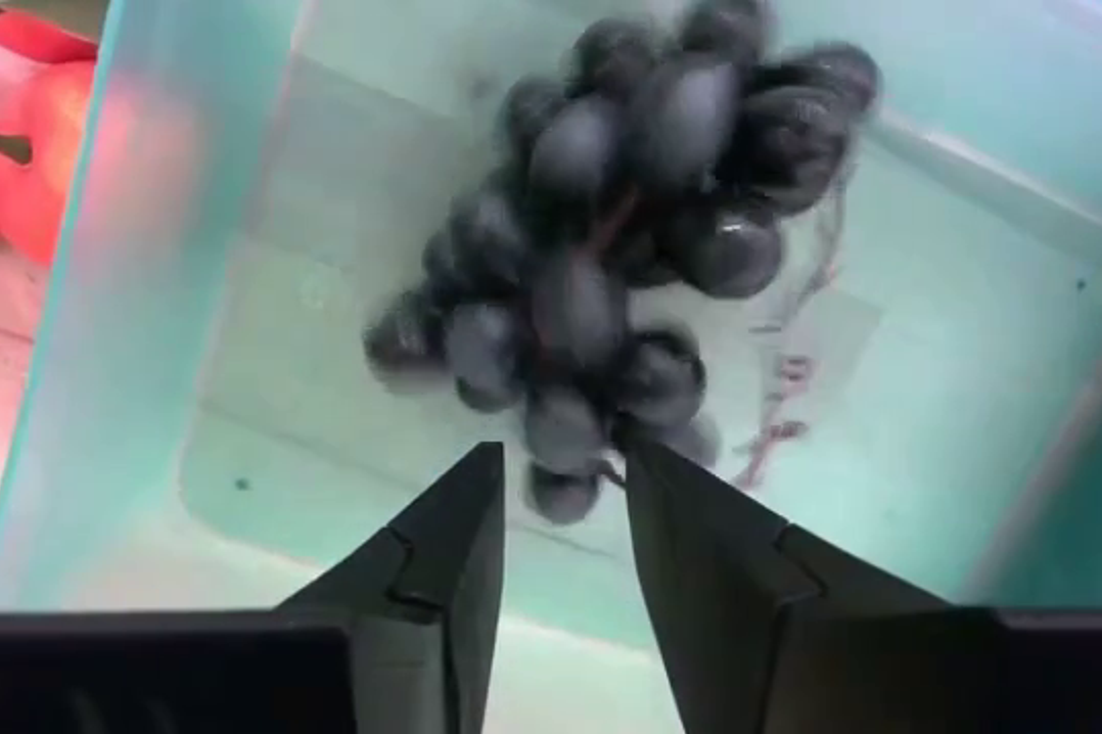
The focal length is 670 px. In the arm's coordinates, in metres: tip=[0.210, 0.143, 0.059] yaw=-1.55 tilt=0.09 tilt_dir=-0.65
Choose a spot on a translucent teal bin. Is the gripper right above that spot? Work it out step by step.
Translucent teal bin: pixel (133, 369)
Spot straight below the gripper: (567, 436)
Offset right in the picture ≈ -0.104 m
Offset up in the picture ≈ 0.000 m
Picture right, in the arm's axes = (cos(yaw), sin(yaw)) = (cos(-1.55), sin(-1.55)) = (0.021, -1.000)
Picture up, in the arm's axes = (-sin(yaw), cos(yaw)) = (1.000, 0.021)
Move = offset right · picture right + offset up · picture up = -0.104 · (0.021, -1.000) + 0.000 · (1.000, 0.021) = (-0.002, 0.104) m
Target = tip + move = (0.210, 0.143) + (-0.002, 0.104) = (0.208, 0.247) m
Distance to move = √((-0.002)² + 0.104²) = 0.104 m
Lined up (within 0.02 m)? 0.104 ≥ 0.02, so no
